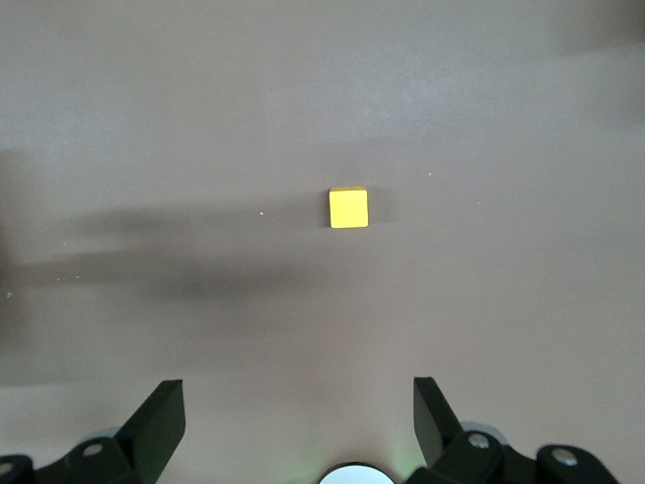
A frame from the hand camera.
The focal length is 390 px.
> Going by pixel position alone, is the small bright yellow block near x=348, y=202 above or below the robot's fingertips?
The small bright yellow block near x=348, y=202 appears above the robot's fingertips in the 2D image.
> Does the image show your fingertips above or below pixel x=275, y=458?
In the image, the fingertips are above pixel x=275, y=458.
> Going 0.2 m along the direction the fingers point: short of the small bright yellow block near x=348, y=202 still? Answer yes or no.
yes
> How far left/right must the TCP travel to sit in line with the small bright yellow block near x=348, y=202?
It comes to 0.045 m to the right.
